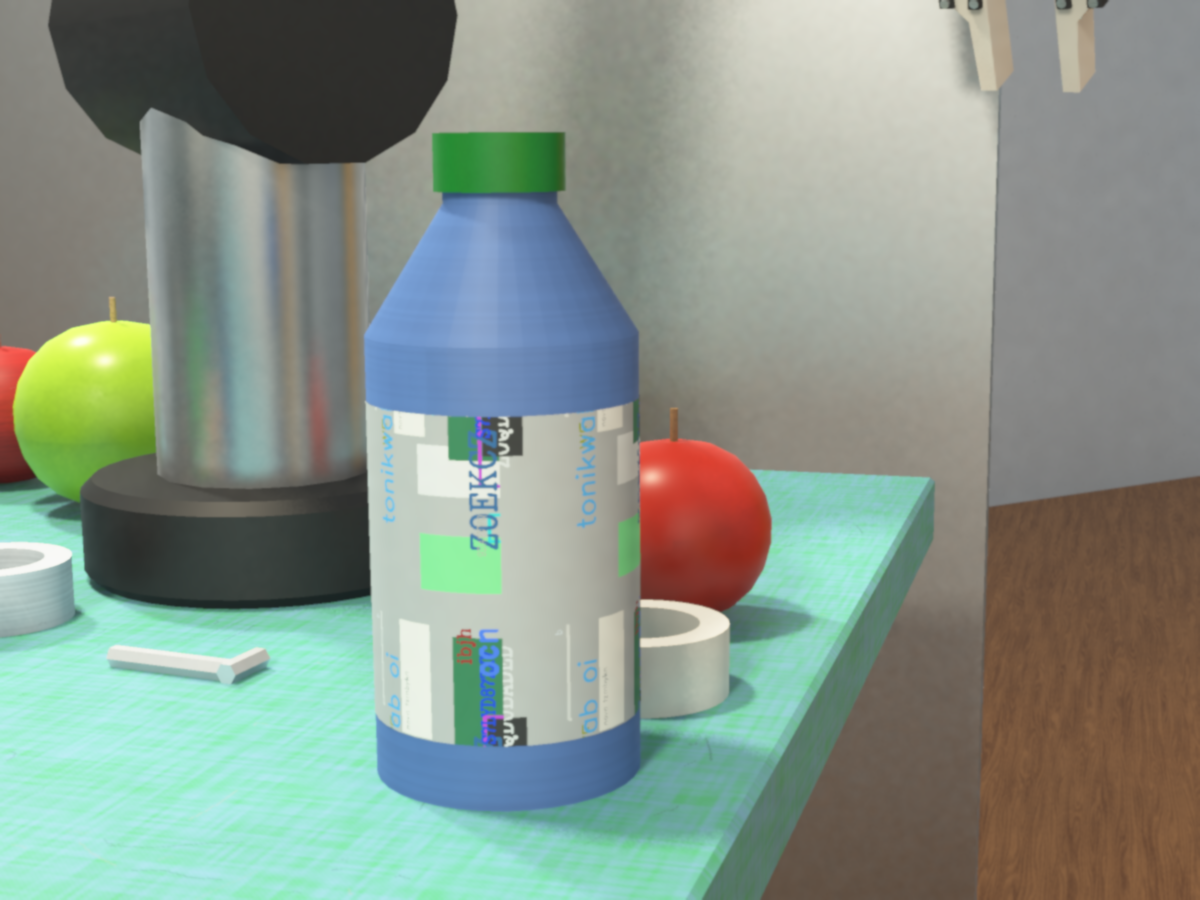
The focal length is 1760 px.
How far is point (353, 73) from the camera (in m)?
0.559
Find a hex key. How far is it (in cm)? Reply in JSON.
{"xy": [189, 663], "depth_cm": 48.9}
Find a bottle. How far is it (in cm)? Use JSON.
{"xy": [504, 497], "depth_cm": 37.7}
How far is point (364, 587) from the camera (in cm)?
57.2
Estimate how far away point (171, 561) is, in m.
0.560
